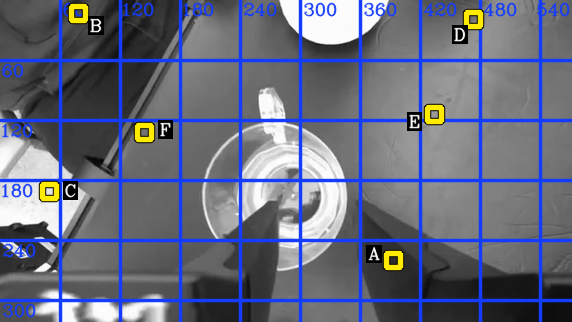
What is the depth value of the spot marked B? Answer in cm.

45.9

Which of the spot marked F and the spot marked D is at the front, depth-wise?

spot marked D

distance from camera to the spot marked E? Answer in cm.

21.5

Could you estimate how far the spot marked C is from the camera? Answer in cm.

116.6

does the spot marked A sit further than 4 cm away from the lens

Yes

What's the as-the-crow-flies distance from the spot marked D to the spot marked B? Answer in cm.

55.1

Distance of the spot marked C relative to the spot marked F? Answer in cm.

124.7

